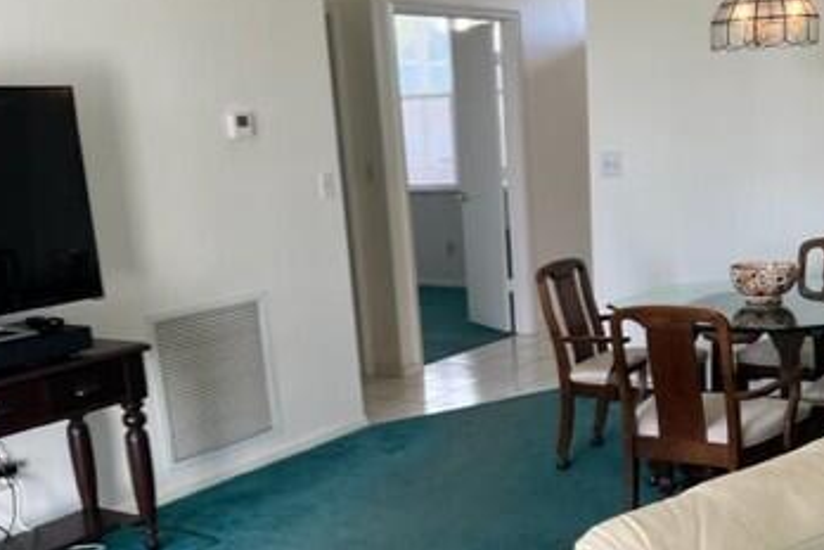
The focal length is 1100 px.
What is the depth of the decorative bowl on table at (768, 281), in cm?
406.2
